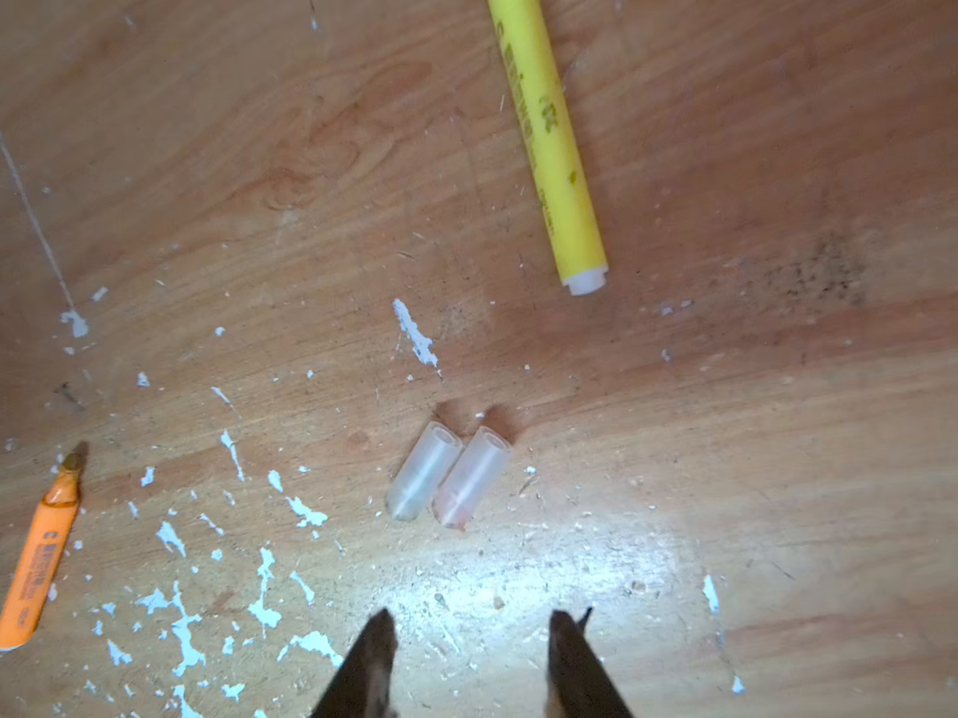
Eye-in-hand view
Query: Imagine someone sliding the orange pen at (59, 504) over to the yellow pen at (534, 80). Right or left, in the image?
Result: Right
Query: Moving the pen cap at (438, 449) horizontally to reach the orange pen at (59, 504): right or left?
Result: Left
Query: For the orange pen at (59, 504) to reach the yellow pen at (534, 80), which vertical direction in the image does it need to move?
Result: Up
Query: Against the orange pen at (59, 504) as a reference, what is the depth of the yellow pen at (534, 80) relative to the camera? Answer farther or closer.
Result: Closer
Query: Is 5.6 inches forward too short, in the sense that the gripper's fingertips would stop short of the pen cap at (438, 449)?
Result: No
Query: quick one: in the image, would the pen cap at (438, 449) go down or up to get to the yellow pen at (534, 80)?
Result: Up
